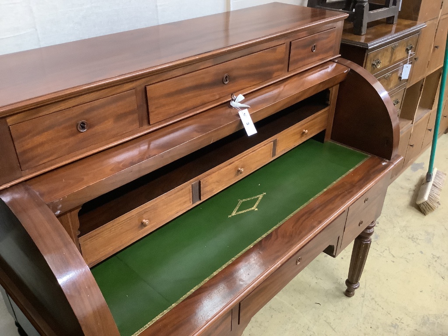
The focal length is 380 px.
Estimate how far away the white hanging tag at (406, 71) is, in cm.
216.0
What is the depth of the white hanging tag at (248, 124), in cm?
115.2
